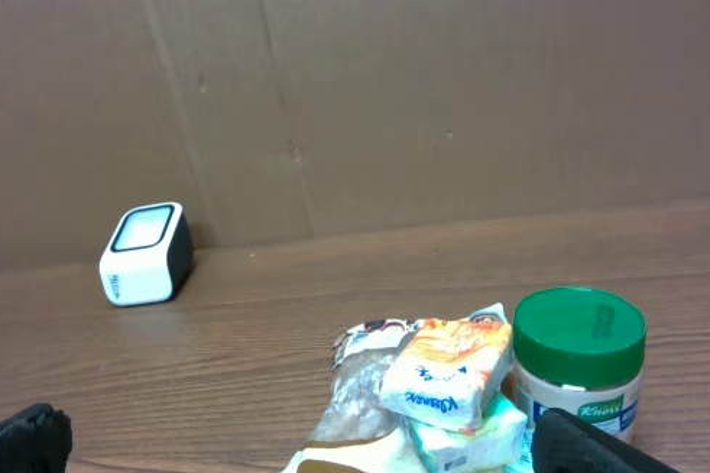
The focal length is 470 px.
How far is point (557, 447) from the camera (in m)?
0.09
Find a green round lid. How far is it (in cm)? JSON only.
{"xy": [579, 326], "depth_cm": 25.5}
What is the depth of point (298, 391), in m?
0.38
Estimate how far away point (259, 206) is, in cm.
64.8
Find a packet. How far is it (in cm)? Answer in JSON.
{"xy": [450, 368], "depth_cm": 23.4}
